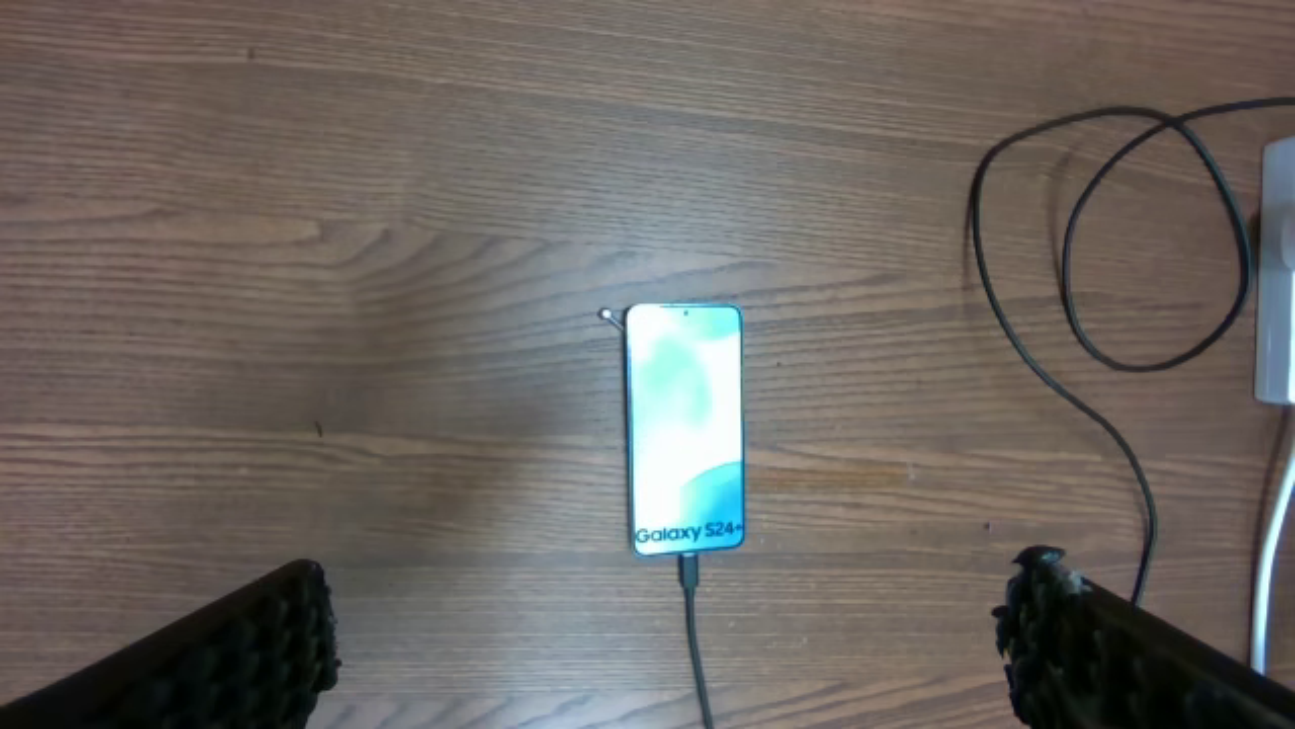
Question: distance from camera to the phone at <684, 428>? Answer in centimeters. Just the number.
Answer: 41.5

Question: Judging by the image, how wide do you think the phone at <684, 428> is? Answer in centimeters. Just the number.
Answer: 7.5

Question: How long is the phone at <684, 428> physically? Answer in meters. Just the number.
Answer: 0.156

